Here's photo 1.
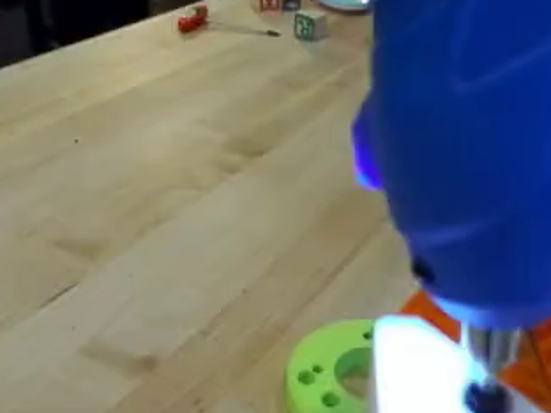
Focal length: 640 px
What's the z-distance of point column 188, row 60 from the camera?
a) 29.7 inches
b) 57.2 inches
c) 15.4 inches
a

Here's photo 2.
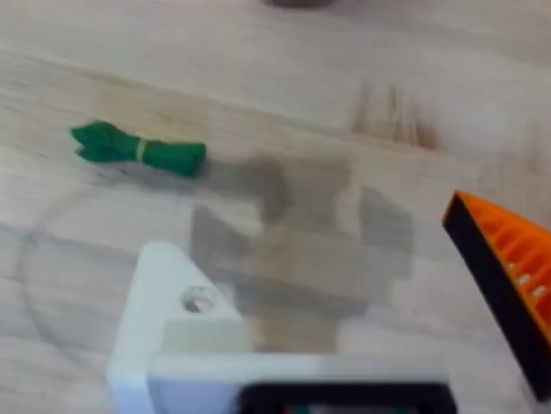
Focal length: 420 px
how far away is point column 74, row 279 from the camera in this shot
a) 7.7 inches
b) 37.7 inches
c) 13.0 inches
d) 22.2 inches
c

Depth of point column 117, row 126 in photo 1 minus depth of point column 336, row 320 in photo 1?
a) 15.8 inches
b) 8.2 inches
b

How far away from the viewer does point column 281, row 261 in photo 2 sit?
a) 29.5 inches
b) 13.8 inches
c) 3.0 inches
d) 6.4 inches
b

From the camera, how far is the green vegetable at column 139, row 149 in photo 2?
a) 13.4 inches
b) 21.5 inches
a

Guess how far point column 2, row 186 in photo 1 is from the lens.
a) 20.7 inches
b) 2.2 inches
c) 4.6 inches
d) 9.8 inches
a

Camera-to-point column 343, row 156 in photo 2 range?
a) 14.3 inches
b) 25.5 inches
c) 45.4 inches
a

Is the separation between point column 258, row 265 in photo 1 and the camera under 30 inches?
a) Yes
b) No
a

